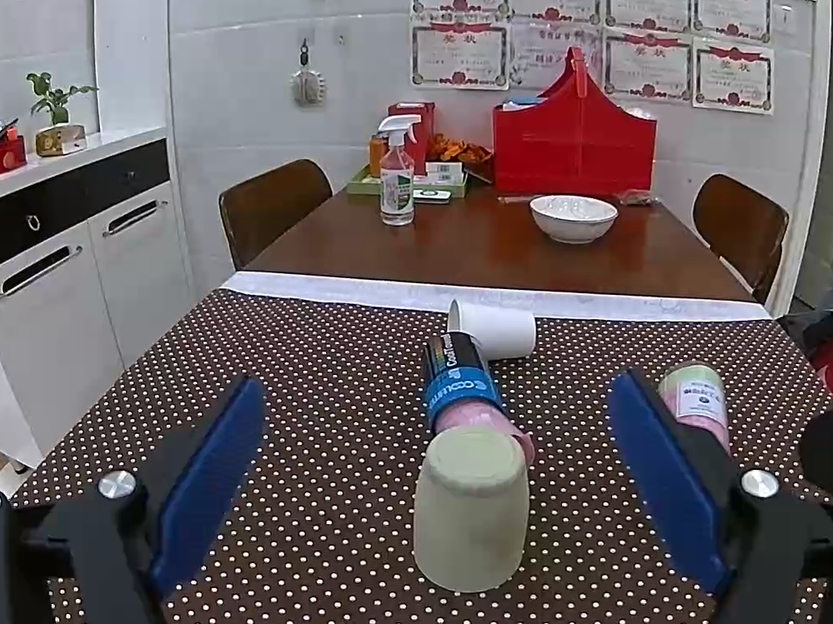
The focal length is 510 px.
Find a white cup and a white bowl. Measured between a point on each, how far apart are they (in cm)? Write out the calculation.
White cup: at (469, 521), depth ≈ 27.1 cm
White bowl: at (576, 221), depth ≈ 89.5 cm
Offset in the image plane ≈ 31.0 cm
Depth offset = 89.5 − 27.1 = 62.4 cm
Straight-line distance = √(offset in the image plane² + depth offset²) = √(31.0² + 62.4²) = 69.7 cm
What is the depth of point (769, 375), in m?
0.508
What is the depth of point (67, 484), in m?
0.338
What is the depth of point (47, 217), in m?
1.046
